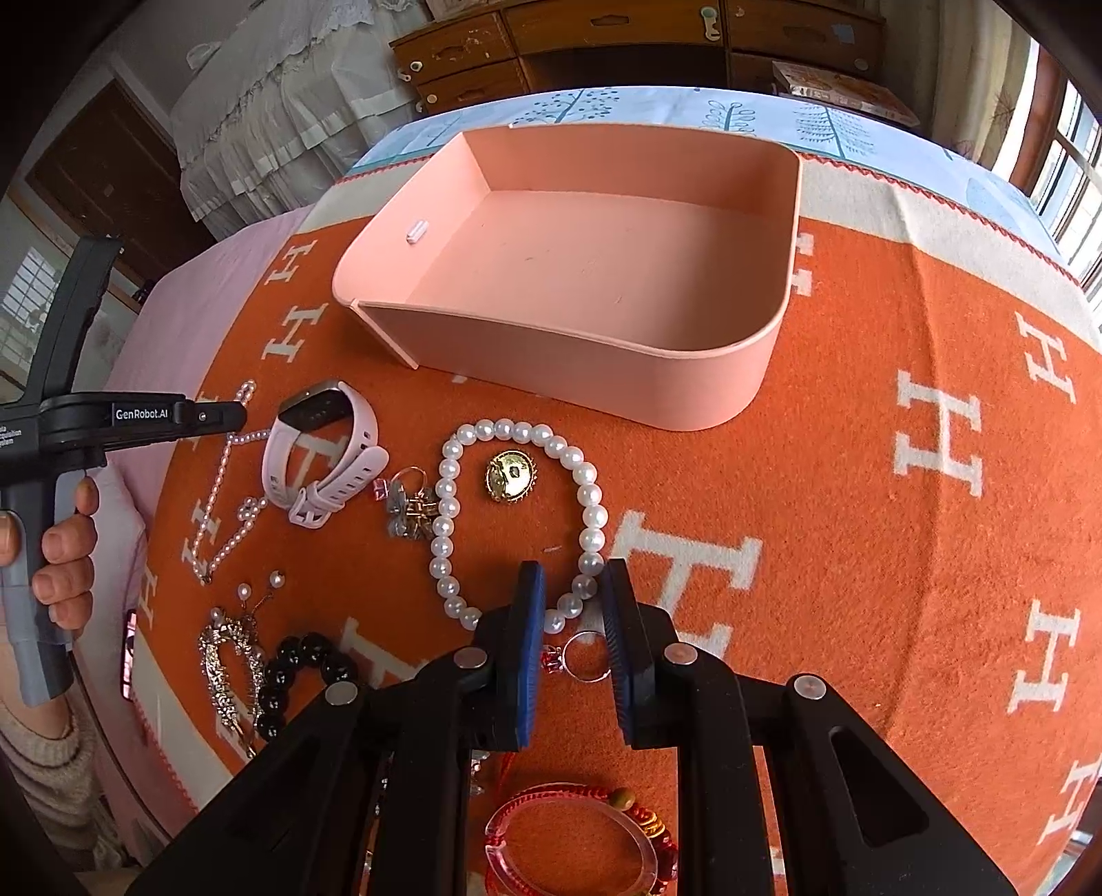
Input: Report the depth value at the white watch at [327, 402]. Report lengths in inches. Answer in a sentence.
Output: Measured from the camera, the white watch at [327, 402] is 6.5 inches away.
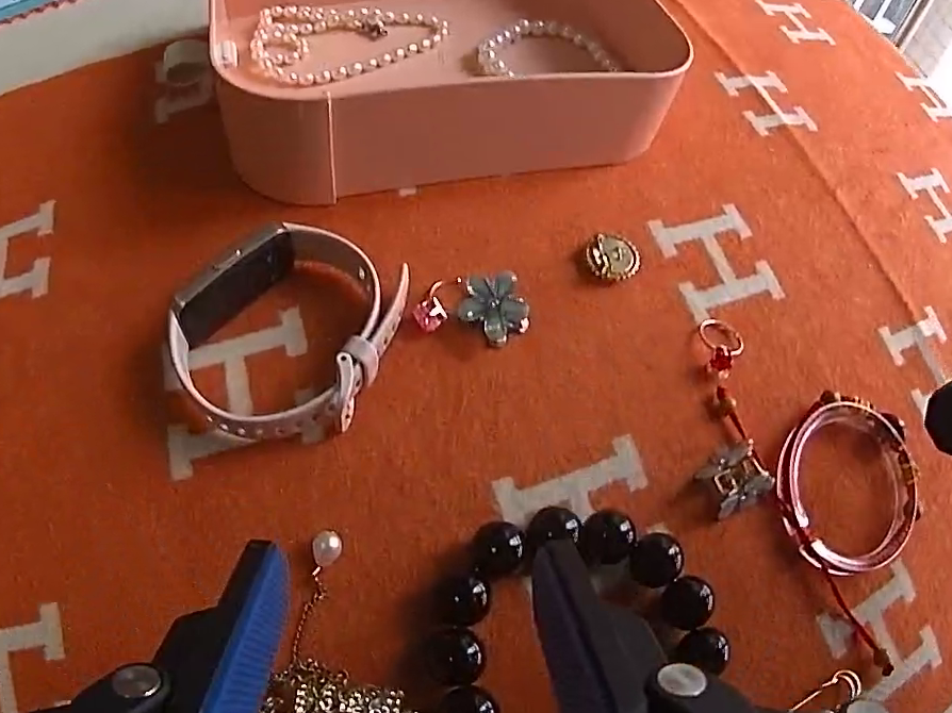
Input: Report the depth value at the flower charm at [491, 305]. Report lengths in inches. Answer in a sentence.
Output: Measured from the camera, the flower charm at [491, 305] is 7.6 inches away.
